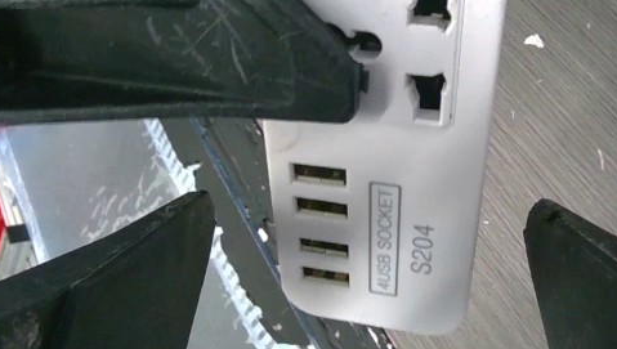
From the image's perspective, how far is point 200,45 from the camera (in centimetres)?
10.6

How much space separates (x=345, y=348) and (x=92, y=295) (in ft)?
1.005

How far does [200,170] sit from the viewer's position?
1.605ft

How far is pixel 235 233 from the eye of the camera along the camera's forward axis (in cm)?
46.1

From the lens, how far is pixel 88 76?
118 mm

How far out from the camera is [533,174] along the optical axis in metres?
0.265

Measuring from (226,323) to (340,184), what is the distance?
0.385 m

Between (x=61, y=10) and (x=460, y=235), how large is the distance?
0.305ft

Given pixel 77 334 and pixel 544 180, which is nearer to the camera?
pixel 77 334

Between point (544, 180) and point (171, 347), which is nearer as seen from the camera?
point (171, 347)

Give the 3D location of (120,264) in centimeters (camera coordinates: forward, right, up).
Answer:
(10.6, -3.3, -1.6)

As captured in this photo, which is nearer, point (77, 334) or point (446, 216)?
point (77, 334)

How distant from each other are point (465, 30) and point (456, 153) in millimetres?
26

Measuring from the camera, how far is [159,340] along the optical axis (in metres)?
0.123

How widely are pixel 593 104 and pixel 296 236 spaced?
173 millimetres

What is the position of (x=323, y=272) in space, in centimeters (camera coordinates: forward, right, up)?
(14.4, 0.4, -2.5)

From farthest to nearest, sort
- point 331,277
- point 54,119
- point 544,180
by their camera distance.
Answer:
point 544,180, point 331,277, point 54,119

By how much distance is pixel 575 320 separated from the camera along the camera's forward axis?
0.345 feet

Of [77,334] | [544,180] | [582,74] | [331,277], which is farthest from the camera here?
[544,180]

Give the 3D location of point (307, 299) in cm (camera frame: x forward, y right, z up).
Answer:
(14.9, 0.0, -3.2)

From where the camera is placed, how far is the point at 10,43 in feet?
0.389

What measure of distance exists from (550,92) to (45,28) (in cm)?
21.8

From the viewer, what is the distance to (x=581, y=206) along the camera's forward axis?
0.815ft
